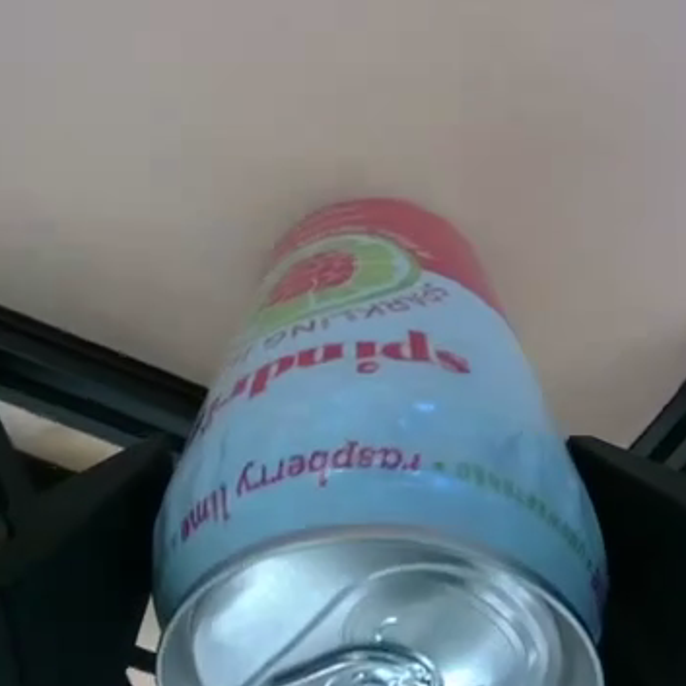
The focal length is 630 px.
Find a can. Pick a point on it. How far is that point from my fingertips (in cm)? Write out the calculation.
Where the fingertips would meet: at (368, 466), depth ≈ 11.0 cm
Can: at (379, 570), depth ≈ 7.1 cm
Forward = object depth − fingertip depth = 7.1 − 11.0 = -3.9 cm
Right of the fingertips ≈ -0.2 cm
Down from the fingertips ≈ 0.5 cm
Straight-line distance = √(forward² + right² + down²) = √((-3.9)² + (-0.2)² + 0.5²) = 3.9 cm
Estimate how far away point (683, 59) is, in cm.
17.4
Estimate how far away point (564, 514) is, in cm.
7.8
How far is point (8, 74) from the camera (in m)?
0.202
